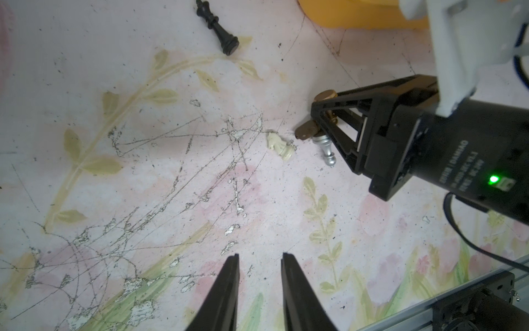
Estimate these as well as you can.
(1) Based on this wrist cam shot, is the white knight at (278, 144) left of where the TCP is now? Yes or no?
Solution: no
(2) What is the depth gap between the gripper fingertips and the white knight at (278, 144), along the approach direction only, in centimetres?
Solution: I'd say 12.7 centimetres.
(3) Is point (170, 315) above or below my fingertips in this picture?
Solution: Point (170, 315) appears below the fingertips in the picture.
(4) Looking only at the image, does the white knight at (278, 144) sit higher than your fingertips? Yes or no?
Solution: Yes.
